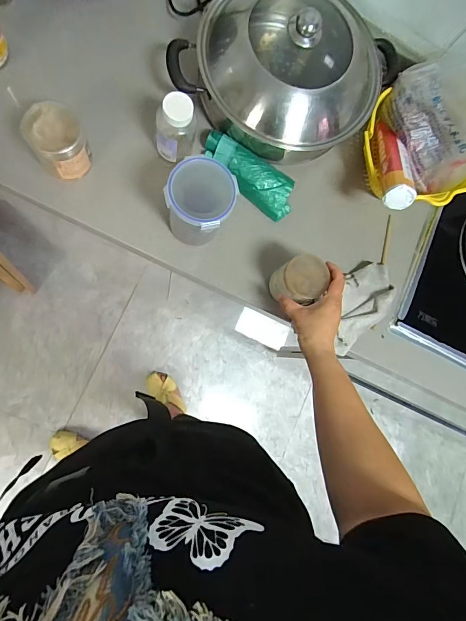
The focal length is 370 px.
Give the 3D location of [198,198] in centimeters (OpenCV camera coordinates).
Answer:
(-5.0, -16.2, 53.0)

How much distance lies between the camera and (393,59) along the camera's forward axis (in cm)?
66.2

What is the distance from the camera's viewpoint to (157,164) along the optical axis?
0.65 m

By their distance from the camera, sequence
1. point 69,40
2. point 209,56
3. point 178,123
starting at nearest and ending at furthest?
1. point 178,123
2. point 209,56
3. point 69,40

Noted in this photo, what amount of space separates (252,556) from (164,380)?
41.09 inches

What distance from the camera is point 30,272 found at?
1324 millimetres

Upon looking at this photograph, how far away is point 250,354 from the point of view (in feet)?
4.66

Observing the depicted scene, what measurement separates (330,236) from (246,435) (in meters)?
0.42

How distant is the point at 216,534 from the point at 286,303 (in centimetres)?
41.1

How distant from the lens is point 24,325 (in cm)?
130.0

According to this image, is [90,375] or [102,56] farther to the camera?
[90,375]

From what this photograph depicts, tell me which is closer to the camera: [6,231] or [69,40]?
[69,40]

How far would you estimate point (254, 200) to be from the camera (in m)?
0.67

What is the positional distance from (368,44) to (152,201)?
1.526ft

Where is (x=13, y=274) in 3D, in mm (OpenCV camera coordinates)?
(-681, -112, 1133)

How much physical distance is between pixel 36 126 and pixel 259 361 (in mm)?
1091

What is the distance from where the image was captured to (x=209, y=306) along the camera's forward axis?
142.2 cm

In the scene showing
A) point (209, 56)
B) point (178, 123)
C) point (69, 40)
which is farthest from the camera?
point (69, 40)

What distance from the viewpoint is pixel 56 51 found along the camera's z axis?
67.9 cm

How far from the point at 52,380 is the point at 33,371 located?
0.07 meters

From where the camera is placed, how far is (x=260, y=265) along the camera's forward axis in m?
0.67

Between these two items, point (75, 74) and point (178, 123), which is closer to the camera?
point (178, 123)

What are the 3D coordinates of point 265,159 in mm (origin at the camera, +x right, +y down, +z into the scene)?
(58, -269, 653)
